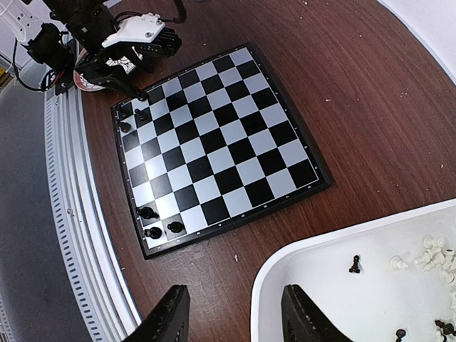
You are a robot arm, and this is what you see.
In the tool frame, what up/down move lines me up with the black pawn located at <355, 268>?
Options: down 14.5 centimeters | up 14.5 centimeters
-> down 14.5 centimeters
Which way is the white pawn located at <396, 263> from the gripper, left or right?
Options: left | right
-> right
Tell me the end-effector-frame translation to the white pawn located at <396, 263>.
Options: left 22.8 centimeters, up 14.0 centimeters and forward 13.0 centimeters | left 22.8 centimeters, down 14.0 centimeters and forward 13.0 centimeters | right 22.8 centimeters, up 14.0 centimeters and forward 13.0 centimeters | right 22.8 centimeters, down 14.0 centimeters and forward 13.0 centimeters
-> right 22.8 centimeters, down 14.0 centimeters and forward 13.0 centimeters
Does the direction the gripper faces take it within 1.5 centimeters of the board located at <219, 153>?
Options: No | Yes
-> No
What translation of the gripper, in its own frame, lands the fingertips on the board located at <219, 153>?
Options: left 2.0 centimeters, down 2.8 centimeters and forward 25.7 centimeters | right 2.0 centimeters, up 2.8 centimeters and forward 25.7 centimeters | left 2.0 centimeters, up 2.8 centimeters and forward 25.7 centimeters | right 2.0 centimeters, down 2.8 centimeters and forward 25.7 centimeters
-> left 2.0 centimeters, down 2.8 centimeters and forward 25.7 centimeters
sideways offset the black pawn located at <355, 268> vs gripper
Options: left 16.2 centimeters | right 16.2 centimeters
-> right 16.2 centimeters
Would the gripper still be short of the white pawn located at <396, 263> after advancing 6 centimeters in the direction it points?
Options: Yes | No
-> Yes
